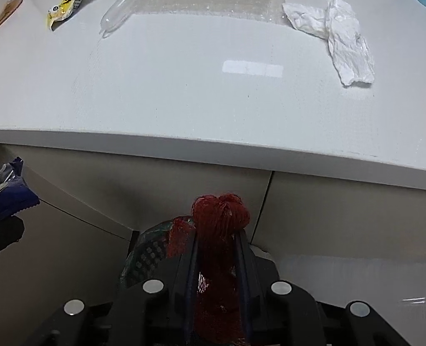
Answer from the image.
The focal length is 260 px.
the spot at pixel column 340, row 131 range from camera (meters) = 0.17
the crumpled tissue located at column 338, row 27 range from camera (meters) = 0.19
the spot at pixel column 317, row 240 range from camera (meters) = 0.53
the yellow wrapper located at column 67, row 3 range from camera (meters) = 0.28
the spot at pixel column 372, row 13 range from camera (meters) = 0.24
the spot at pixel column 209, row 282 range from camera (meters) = 0.11
